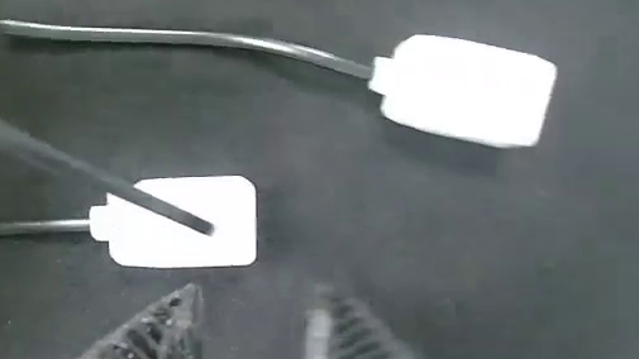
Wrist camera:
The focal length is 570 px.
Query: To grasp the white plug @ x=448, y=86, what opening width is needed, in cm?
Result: Approx. 3.2 cm
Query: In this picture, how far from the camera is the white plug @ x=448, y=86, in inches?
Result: Approx. 7.8 in
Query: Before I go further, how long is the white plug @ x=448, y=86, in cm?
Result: Approx. 6.0 cm
